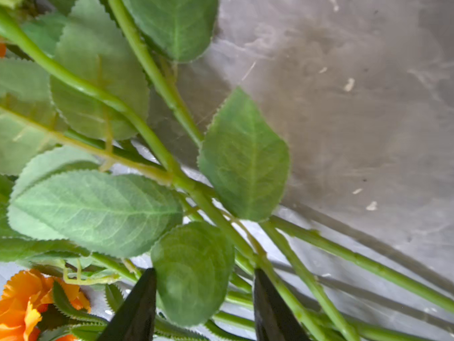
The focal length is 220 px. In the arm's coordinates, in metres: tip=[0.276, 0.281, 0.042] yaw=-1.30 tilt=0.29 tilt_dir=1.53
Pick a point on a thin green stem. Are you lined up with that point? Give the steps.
Thin green stem: at (141, 46)
Spot straight below the gripper: (201, 280)
Offset right in the image: about -0.027 m
Offset up in the image: about 0.084 m
Image right, in the arm's axes = (cos(yaw), sin(yaw)) = (cos(-1.30), sin(-1.30)) = (0.267, -0.964)
Image up, in the arm's axes = (-sin(yaw), cos(yaw)) = (0.964, 0.267)
Move = offset right * image right + offset up * image up = -0.027 * (0.267, -0.964) + 0.084 * (0.964, 0.267) = (0.074, 0.048) m
Goal = tip + move = (0.276, 0.281) + (0.074, 0.048) = (0.350, 0.329) m
Distance to move = sqrt(0.074^2 + 0.048^2) = 0.088 m
Lined up (within 0.02 m)? 0.088 >= 0.02, so no
